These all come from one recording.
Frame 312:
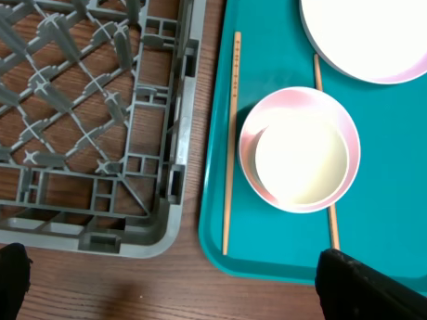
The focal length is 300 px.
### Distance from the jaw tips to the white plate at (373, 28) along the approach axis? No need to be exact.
About 30 centimeters

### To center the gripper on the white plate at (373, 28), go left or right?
Right

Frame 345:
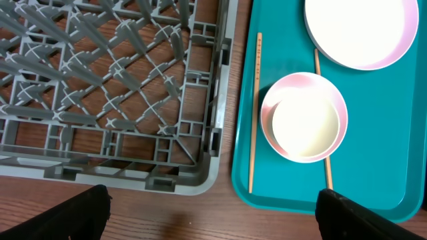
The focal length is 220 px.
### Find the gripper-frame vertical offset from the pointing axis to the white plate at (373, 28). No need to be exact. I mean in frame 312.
Up 5 centimeters

